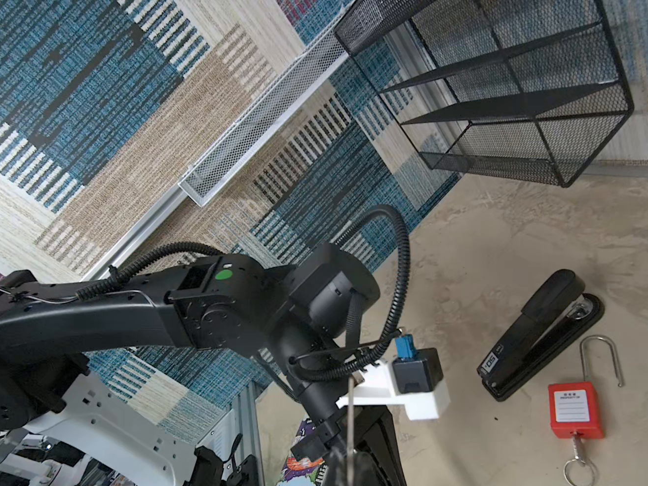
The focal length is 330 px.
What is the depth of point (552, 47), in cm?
44.7
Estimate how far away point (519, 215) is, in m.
0.560
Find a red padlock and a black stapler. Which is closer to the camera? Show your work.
Red padlock: at (577, 410), depth ≈ 31.5 cm
Black stapler: at (542, 333), depth ≈ 37.2 cm
Depths: 31.5 < 37.2
Closer: red padlock
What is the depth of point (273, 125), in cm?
60.7
